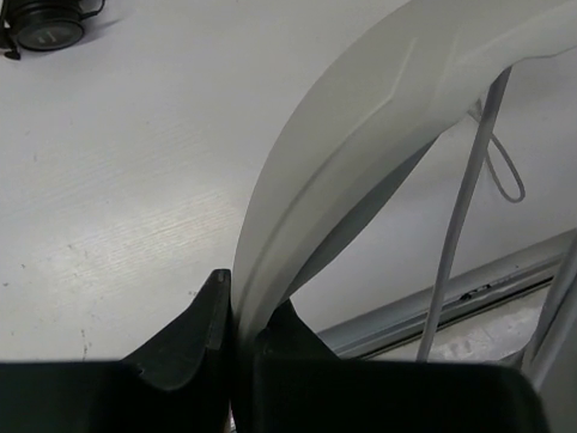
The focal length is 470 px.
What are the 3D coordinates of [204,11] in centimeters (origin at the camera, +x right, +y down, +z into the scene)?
(-8.7, -21.1, 48.5)

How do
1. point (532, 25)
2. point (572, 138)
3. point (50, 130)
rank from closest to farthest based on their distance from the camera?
point (532, 25) → point (50, 130) → point (572, 138)

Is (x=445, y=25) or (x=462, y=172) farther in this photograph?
(x=462, y=172)

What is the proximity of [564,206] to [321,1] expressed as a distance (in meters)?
0.33

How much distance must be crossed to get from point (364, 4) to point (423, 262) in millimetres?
274

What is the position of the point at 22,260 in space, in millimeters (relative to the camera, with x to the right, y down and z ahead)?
(-269, 44, 460)

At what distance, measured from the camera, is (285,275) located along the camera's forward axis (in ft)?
0.30

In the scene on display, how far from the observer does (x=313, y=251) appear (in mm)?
91

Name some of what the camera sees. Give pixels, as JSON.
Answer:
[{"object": "wide band", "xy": [388, 96]}]

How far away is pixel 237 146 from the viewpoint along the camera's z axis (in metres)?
0.48

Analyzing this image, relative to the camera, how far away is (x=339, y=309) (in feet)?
1.57

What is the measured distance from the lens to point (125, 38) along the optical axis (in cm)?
47.8

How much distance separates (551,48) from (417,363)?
0.07 m

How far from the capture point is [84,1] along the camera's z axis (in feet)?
1.56

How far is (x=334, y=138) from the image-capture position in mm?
86

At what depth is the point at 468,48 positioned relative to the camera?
78mm

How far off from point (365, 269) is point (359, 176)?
0.41 meters

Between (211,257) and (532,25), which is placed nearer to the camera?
(532,25)
